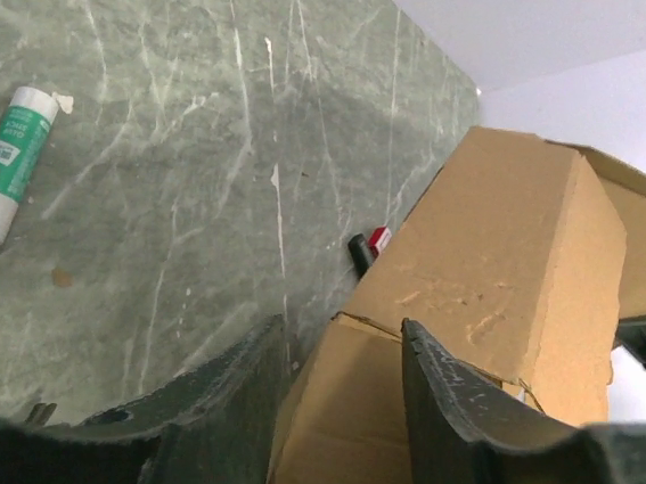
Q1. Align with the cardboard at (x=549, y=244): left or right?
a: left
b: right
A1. b: right

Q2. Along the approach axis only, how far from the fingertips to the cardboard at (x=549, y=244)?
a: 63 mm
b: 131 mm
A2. a: 63 mm

